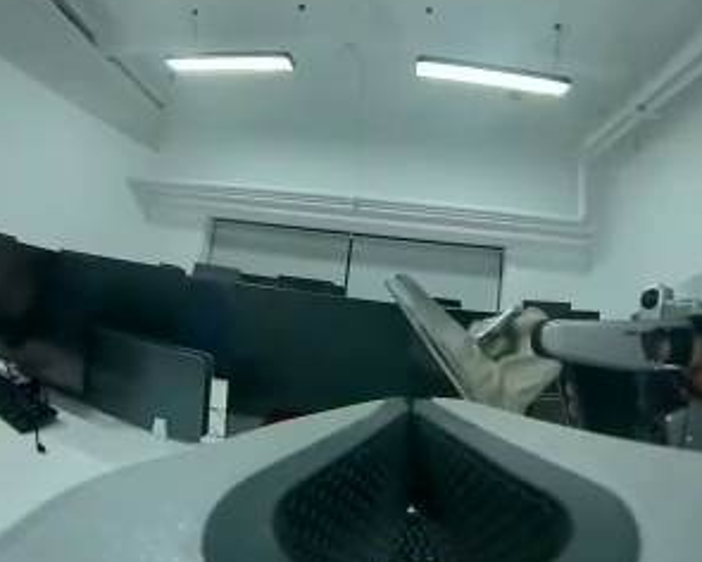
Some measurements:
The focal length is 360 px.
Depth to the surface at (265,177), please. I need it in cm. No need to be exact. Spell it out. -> Three hundred ninety-five centimetres.
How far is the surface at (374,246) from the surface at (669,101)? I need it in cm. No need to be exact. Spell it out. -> Three hundred forty centimetres.
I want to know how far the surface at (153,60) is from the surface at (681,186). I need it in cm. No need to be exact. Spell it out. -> Five hundred forty-six centimetres.
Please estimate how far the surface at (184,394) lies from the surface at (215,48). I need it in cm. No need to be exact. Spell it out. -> Three hundred sixty-two centimetres.
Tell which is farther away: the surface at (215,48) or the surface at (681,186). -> The surface at (215,48).
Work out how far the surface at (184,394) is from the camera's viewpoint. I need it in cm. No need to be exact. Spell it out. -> Ninety-five centimetres.
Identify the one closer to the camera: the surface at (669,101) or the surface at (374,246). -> The surface at (669,101).
